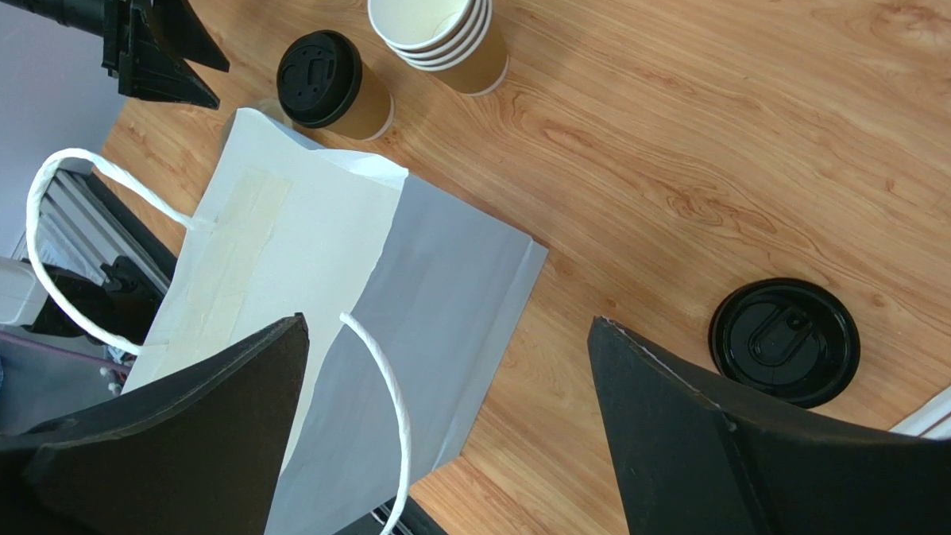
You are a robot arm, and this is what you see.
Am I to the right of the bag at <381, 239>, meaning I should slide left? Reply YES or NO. YES
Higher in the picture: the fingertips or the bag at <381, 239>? The bag at <381, 239> is higher in the picture.
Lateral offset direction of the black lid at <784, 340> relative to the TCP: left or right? Easy: right.
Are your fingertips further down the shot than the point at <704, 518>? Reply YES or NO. NO.
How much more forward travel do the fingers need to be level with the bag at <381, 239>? 3 inches in the pointing direction.
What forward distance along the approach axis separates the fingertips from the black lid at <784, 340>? I'd say 4 inches.
